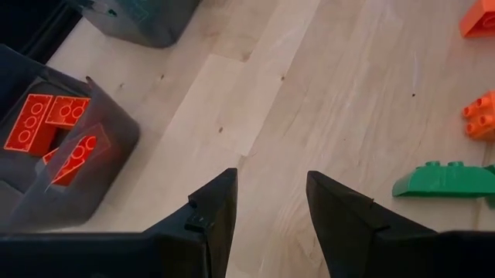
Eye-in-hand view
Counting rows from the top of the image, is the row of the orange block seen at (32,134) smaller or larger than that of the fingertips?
The row number is smaller for the orange block seen at (32,134).
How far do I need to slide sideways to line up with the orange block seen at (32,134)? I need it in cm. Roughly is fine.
Roughly 23cm left.
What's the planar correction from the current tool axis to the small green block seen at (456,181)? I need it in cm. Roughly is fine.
You'd move 15cm right and 4cm down.
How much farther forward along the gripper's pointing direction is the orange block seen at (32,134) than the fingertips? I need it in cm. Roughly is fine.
It's 14cm.
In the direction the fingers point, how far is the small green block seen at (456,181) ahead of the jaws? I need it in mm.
The small green block seen at (456,181): 69mm.
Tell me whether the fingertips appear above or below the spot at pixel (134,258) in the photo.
In the photo, the fingertips are above the spot at pixel (134,258).
